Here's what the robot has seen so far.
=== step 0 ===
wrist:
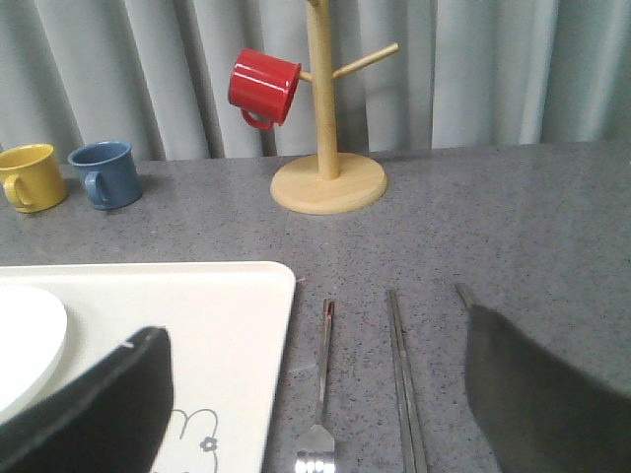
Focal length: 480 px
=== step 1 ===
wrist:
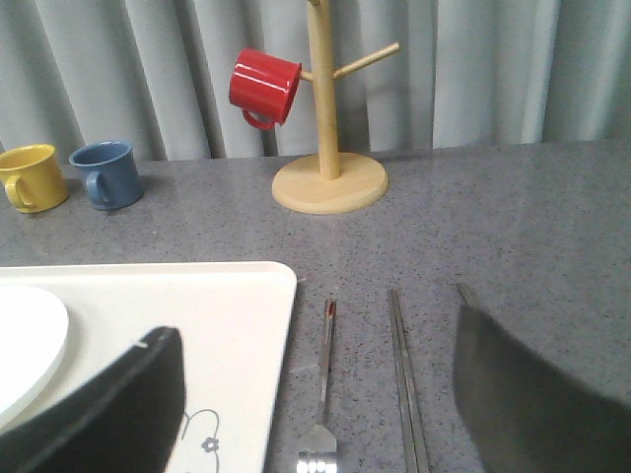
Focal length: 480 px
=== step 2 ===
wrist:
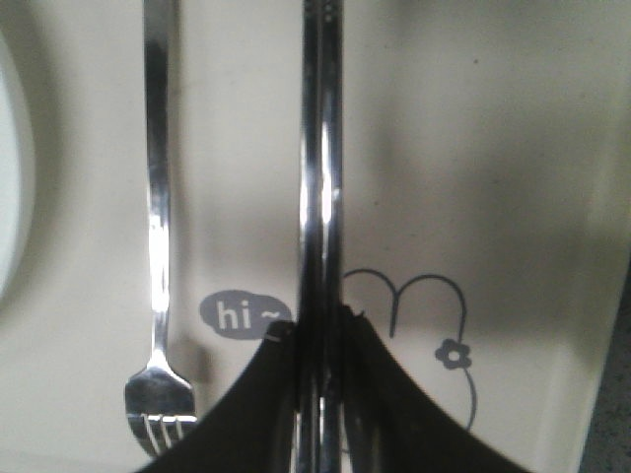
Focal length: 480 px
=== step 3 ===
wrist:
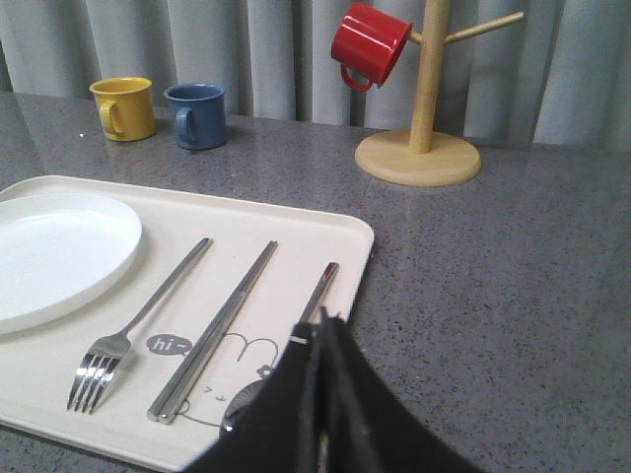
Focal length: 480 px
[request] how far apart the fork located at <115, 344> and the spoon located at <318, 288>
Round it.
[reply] 15 cm
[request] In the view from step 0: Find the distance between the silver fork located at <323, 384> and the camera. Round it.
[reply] 36 cm
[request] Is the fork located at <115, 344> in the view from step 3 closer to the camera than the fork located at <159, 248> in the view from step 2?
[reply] no
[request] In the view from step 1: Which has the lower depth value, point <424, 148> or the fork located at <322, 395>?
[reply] the fork located at <322, 395>
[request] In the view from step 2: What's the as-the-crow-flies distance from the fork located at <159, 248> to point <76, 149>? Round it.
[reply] 4 cm
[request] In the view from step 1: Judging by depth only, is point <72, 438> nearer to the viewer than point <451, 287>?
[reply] yes
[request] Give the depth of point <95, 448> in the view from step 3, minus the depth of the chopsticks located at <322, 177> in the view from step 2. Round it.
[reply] 15 cm
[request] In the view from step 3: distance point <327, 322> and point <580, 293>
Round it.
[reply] 33 cm
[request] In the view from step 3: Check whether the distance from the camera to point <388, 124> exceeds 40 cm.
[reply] yes
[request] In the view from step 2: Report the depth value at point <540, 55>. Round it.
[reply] 14 cm
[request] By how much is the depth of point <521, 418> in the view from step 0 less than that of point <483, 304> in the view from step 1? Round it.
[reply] 33 cm
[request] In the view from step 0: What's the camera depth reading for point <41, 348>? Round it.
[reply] 41 cm
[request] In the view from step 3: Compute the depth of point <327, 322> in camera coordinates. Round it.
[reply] 11 cm
